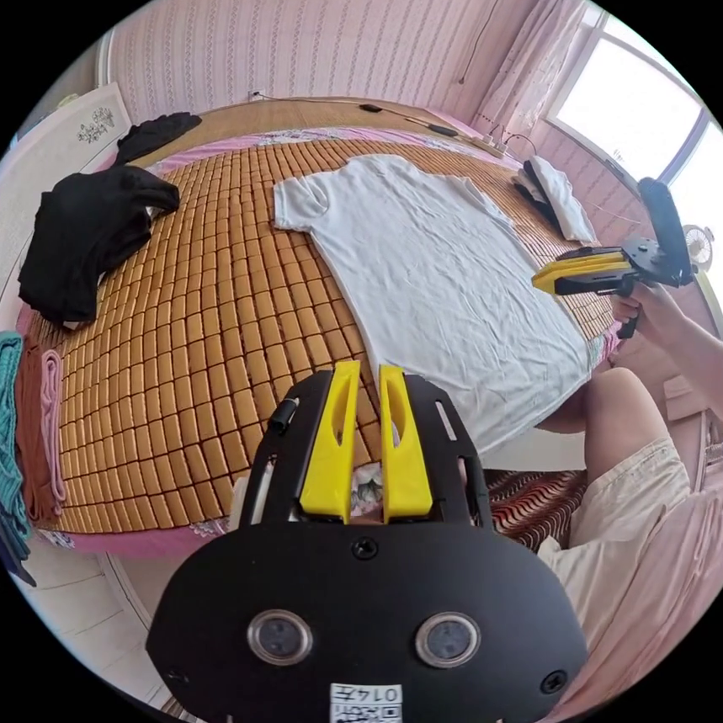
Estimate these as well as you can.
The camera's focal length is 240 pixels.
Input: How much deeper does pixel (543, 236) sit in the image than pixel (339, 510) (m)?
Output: 0.449 m
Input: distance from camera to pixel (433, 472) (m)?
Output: 0.067 m
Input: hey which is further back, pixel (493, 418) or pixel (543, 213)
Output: Pixel (543, 213)
